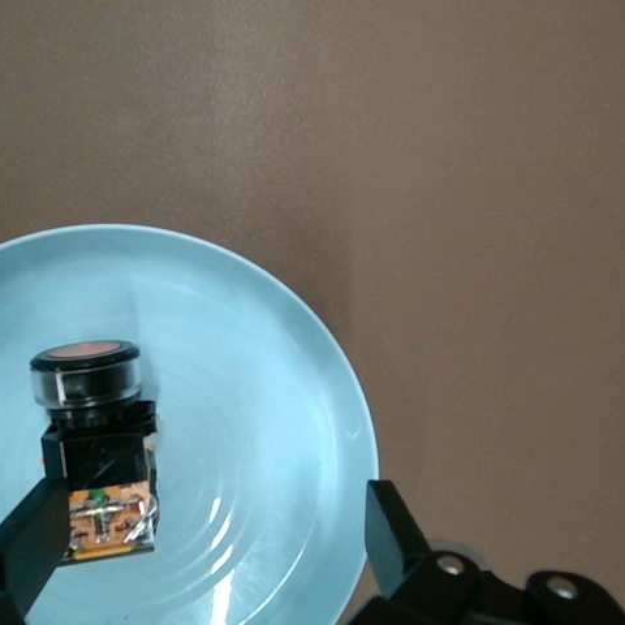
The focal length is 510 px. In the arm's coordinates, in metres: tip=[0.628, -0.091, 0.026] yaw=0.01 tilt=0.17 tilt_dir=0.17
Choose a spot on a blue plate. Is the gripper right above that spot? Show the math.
Blue plate: pixel (266, 455)
Where the gripper would land: (210, 479)
Error right in the image ≈ 0.021 m
Error up in the image ≈ 0.009 m
Image right, in the arm's axes = (cos(yaw), sin(yaw)) = (cos(0.01), sin(0.01)) = (1.000, 0.010)
Image up, in the arm's axes = (-sin(yaw), cos(yaw)) = (-0.010, 1.000)
Move = error right · image right + error up · image up = 0.021 · (1.000, 0.010) + 0.009 · (-0.010, 1.000) = (0.021, 0.009) m
New position = tip + move = (0.628, -0.091) + (0.021, 0.009) = (0.649, -0.082) m
Length of the move = √(0.021² + 0.009²) = 0.023 m
Lined up (within 0.02 m)? 0.023 ≥ 0.02, so no
